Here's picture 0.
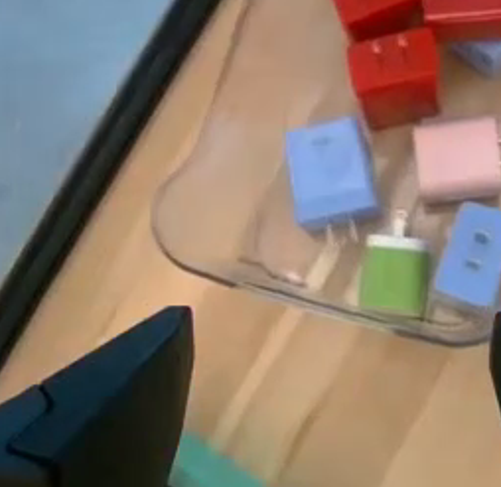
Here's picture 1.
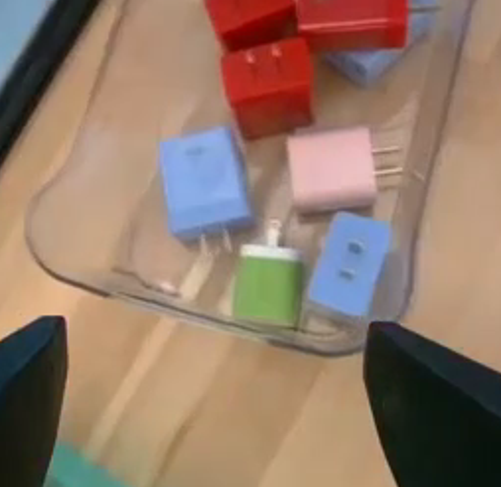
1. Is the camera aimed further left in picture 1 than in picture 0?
no
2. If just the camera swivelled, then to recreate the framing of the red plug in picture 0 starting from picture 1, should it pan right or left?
left
